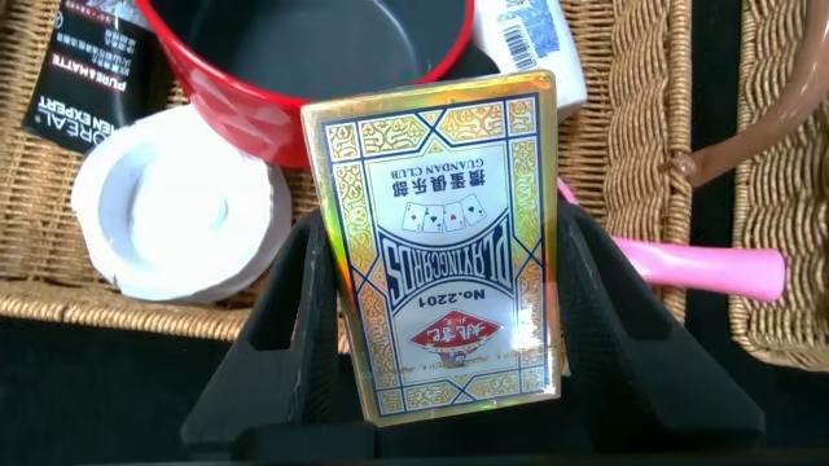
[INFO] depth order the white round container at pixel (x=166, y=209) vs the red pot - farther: the white round container
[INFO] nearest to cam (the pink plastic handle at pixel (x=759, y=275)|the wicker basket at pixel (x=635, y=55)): the pink plastic handle
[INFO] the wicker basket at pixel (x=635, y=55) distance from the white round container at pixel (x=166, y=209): 27 centimetres
